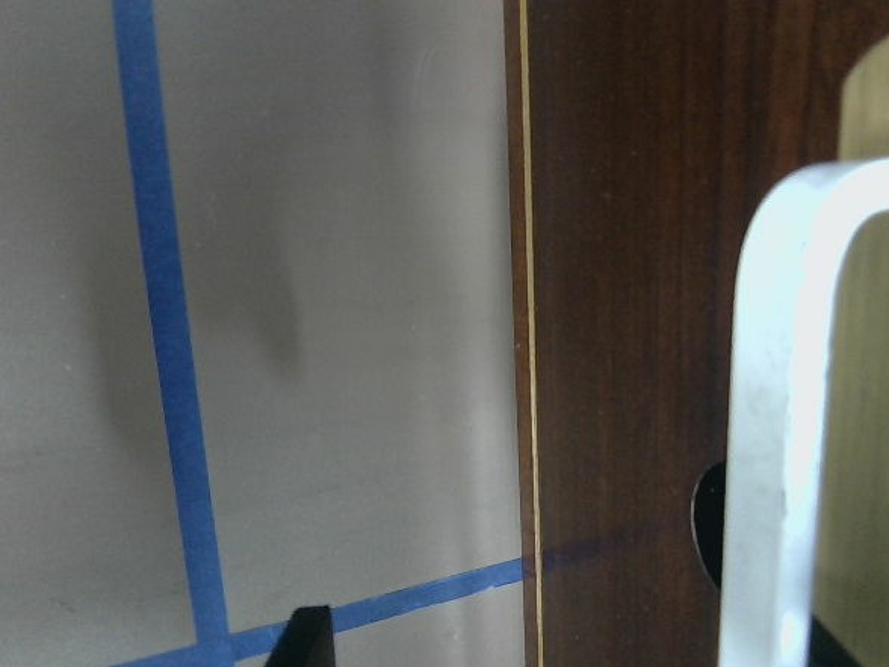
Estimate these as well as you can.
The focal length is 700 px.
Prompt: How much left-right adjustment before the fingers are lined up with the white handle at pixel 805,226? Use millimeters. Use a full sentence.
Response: The TCP must translate sideways to align with the white handle at pixel 805,226, by 32 millimeters to the right.

